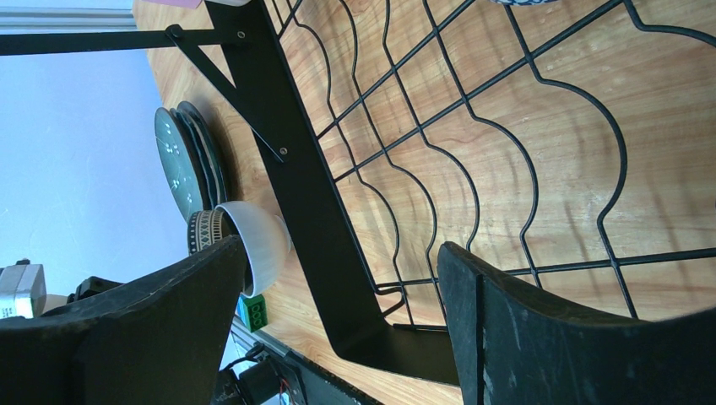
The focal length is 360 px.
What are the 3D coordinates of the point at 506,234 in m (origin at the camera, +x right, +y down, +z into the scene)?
(0.088, 0.020, 0.208)

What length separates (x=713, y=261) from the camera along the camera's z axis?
14.0 cm

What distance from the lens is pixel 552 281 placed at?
0.193 m

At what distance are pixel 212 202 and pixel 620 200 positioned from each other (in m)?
0.500

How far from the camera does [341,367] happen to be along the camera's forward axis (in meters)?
0.440

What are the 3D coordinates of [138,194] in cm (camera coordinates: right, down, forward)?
(-47.9, -1.3, 79.7)

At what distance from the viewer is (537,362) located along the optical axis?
0.216ft

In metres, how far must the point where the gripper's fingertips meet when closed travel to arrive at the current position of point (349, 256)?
0.133

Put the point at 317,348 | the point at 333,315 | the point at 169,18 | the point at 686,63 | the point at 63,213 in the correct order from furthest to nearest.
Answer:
the point at 63,213 → the point at 169,18 → the point at 317,348 → the point at 333,315 → the point at 686,63

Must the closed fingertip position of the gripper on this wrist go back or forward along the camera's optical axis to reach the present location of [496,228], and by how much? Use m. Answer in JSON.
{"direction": "forward", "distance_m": 0.063}

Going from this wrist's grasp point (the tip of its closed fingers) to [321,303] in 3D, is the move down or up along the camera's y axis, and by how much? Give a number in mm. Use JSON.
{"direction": "down", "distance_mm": 56}

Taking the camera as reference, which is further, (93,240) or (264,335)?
(93,240)

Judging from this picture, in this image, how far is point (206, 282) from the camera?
0.364 ft

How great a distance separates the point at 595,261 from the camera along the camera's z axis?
0.568 feet

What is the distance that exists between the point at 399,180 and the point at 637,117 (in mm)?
148

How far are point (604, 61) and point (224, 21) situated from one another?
24.4 cm

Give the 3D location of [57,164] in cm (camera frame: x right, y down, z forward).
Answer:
(-59.9, -7.3, 72.4)

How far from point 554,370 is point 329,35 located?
0.909ft

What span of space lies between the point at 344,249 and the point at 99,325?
8.56 inches

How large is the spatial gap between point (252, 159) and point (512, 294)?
433mm

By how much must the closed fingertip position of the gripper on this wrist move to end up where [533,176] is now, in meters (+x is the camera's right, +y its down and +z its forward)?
(0.098, -0.030, 0.035)

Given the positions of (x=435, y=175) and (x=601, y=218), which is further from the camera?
(x=435, y=175)

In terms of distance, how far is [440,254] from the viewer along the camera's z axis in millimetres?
139

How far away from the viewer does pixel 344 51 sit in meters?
0.274

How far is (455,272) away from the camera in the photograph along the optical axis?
0.120 metres

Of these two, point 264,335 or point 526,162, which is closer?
point 526,162

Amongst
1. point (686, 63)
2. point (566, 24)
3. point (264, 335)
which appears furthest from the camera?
point (264, 335)
